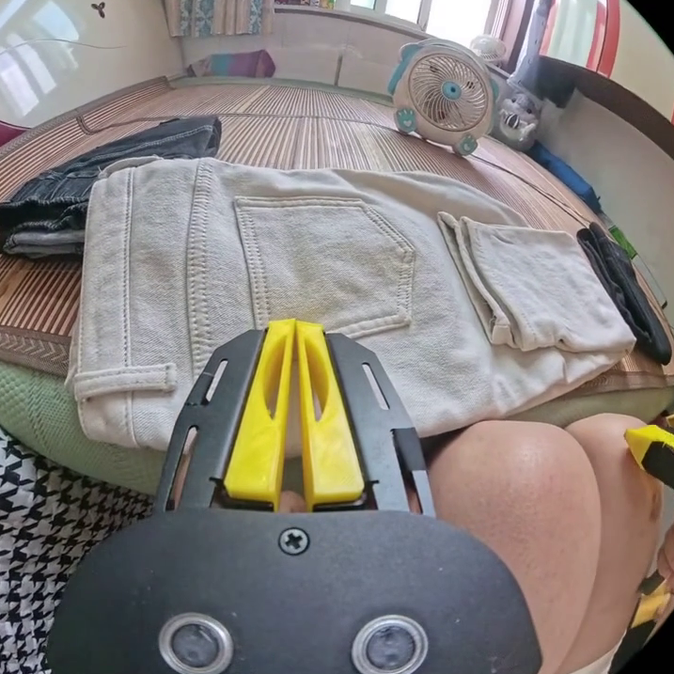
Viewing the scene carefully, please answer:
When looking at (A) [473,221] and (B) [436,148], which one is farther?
(B) [436,148]

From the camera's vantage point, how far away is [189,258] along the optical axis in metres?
0.179

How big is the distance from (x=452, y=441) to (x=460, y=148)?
83.9 centimetres

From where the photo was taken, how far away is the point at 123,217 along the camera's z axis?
16.2cm

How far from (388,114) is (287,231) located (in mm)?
1029

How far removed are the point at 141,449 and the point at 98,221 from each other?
0.197 meters

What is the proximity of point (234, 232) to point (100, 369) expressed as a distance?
0.154m

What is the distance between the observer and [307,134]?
468 millimetres

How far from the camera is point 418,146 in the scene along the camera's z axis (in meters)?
0.599

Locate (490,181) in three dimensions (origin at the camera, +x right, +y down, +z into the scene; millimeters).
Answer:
(430, -414, 592)

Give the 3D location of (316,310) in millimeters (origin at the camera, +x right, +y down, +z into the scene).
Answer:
(-16, -20, 203)

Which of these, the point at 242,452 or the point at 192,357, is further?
the point at 192,357

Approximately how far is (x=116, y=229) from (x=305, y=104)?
3.011 feet

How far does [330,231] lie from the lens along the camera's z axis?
0.787 ft

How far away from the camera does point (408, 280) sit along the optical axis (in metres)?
0.245

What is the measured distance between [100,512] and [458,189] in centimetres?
69.3

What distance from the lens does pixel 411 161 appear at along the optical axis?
49.6cm

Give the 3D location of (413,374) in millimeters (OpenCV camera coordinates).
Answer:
(60, 29, 205)

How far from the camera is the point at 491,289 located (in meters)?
0.264

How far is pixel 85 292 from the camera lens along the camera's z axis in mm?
140

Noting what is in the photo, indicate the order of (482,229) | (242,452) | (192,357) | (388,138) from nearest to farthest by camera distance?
(242,452) → (192,357) → (482,229) → (388,138)

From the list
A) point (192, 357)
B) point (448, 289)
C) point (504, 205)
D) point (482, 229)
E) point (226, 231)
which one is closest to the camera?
point (192, 357)

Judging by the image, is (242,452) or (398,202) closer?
(242,452)
